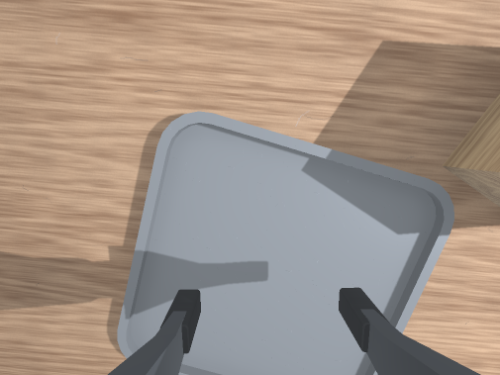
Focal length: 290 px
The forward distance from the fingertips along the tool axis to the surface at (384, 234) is 0.040 m.
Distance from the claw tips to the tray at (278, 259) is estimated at 0.043 m.
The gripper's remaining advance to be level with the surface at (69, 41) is 0.045 m.
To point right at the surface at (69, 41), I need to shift 0.107 m left and 0.128 m up.
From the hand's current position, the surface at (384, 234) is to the right.
